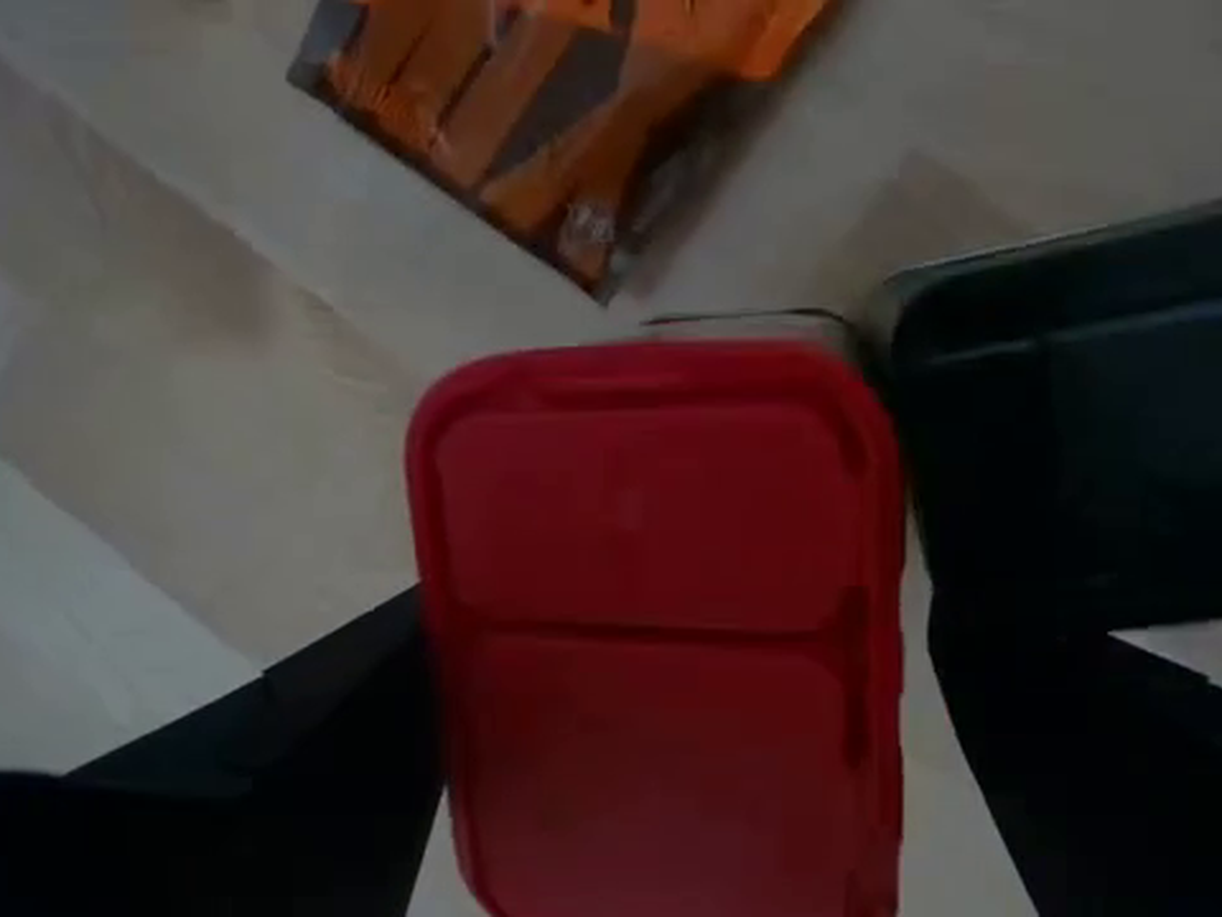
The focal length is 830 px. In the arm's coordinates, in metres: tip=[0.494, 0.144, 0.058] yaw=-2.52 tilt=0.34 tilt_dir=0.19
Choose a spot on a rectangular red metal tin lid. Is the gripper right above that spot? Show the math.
Rectangular red metal tin lid: at (658, 612)
Spot straight below the gripper: (701, 603)
Gap right in the picture ≈ 0.003 m
Gap up in the picture ≈ 0.010 m
Picture right, in the arm's axes = (cos(yaw), sin(yaw)) = (cos(-2.52), sin(-2.52)) = (-0.813, -0.582)
Picture up, in the arm's axes = (-sin(yaw), cos(yaw)) = (0.582, -0.813)
Move = gap right × picture right + gap up × picture up = 0.003 × (-0.813, -0.582) + 0.010 × (0.582, -0.813) = (0.003, -0.010) m
Target = tip + move = (0.494, 0.144) + (0.003, -0.010) = (0.497, 0.134) m
Distance to move = √(0.003² + (-0.010)²) = 0.010 m
Lined up (within 0.02 m)? 0.010 < 0.02, so yes
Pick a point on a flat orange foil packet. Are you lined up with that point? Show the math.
Flat orange foil packet: at (566, 92)
Spot straight below the gripper: (701, 603)
Gap right in the picture ≈ -0.029 m
Gap up in the picture ≈ 0.070 m
Picture right, in the arm's axes = (cos(yaw), sin(yaw)) = (cos(-2.52), sin(-2.52)) = (-0.813, -0.582)
Picture up, in the arm's axes = (-sin(yaw), cos(yaw)) = (0.582, -0.813)
Move = gap right × picture right + gap up × picture up = -0.029 × (-0.813, -0.582) + 0.070 × (0.582, -0.813) = (0.064, -0.040) m
Target = tip + move = (0.494, 0.144) + (0.064, -0.040) = (0.558, 0.104) m
Distance to move = √(0.064² + (-0.040)²) = 0.075 m
Lined up (within 0.02 m)? 0.075 ≥ 0.02, so no
